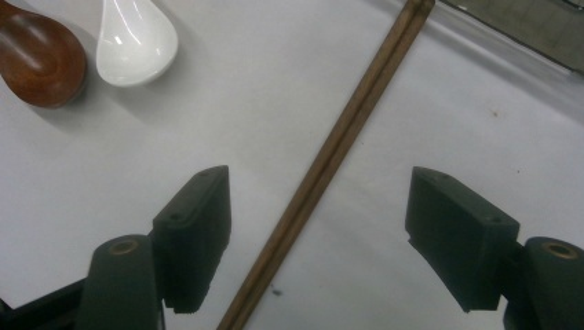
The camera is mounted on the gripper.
Checking: how far is point <471, 94> from my camera right now? Answer in centimetres.
16.0
From point <378, 194>, how far is point <546, 95>? Answer in centimetres.
10.6
is point <378, 194> further away than 10 cm from cam
Yep.
Check: point <481, 92> nearer than 10 cm to camera?
Nope.
Quick one: point <514, 289> or point <398, 65>, which is farther out from the camera?
point <398, 65>
Tell which is farther away: point <546, 95> or point <431, 182>.
point <546, 95>
Tell me how far it is between point <514, 289> and point <398, 65>. Answer in centimetres.
12.7
